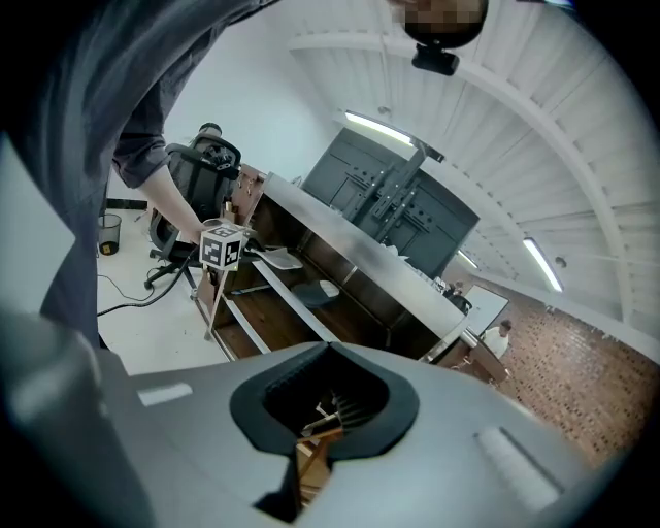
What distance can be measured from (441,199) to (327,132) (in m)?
2.970

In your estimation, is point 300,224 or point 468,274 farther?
point 468,274

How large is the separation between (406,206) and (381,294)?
0.523 m

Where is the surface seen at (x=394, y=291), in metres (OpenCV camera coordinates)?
(0.146, 0.062, 0.344)

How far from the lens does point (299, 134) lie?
2.210m

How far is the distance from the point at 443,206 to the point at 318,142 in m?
2.877

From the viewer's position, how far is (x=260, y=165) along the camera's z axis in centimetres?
208.1

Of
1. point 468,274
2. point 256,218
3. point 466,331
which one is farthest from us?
point 468,274

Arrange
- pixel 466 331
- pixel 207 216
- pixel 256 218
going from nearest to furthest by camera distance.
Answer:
pixel 466 331 < pixel 256 218 < pixel 207 216

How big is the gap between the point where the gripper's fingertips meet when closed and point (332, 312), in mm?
498

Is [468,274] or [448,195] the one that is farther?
[468,274]

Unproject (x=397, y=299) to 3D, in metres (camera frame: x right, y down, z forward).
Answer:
(0.154, 0.081, 0.342)

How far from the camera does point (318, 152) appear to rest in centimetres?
277.9

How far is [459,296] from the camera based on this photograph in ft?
3.996

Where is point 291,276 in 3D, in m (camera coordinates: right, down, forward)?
(-0.160, 0.049, 0.610)

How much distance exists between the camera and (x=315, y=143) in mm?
2578

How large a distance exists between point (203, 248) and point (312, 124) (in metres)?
3.207

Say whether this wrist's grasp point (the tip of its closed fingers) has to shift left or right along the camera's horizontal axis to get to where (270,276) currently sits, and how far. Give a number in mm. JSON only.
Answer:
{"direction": "left", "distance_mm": 214}

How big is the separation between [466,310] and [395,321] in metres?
1.008

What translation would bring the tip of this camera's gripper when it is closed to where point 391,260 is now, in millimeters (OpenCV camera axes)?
(144, -63, 238)

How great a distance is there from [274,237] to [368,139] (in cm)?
96.0

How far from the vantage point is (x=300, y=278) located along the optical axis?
0.639 meters

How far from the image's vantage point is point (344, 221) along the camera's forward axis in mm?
385

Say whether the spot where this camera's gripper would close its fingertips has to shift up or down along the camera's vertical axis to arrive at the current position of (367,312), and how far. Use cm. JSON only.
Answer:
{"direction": "down", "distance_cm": 20.3}

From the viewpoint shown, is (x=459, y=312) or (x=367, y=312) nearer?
(x=459, y=312)

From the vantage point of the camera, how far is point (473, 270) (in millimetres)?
3825

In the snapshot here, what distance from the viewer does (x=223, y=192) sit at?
2.417 ft
